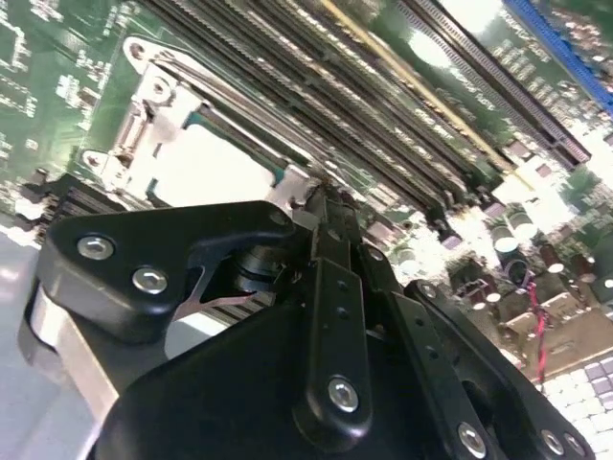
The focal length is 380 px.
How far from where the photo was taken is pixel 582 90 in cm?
12.6

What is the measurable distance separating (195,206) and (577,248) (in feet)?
0.534

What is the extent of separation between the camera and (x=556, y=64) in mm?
121

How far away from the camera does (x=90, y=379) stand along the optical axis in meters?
0.065

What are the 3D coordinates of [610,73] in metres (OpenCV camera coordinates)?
(0.092, -0.046, 0.113)

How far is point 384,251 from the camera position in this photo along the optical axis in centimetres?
17.7

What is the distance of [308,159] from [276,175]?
14 millimetres

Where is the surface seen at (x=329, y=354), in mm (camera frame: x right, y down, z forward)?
(4, 23, 69)

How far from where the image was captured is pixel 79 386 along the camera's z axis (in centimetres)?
6.9

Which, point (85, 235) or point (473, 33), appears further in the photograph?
point (473, 33)

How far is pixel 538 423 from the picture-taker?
0.261 feet

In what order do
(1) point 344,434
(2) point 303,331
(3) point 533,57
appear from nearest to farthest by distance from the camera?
(1) point 344,434, (2) point 303,331, (3) point 533,57

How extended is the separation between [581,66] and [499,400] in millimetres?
106

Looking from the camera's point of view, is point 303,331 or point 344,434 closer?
point 344,434

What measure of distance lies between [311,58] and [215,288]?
81 mm

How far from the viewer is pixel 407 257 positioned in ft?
0.568

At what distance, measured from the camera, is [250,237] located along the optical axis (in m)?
0.099

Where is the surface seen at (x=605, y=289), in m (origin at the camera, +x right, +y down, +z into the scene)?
(0.129, 0.026, 0.161)

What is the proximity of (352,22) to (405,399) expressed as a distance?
0.109 meters

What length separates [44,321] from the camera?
72 millimetres

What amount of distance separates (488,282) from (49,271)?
0.170 meters

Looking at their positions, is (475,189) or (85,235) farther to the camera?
(475,189)

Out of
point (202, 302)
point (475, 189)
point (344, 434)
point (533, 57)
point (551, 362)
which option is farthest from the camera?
point (551, 362)
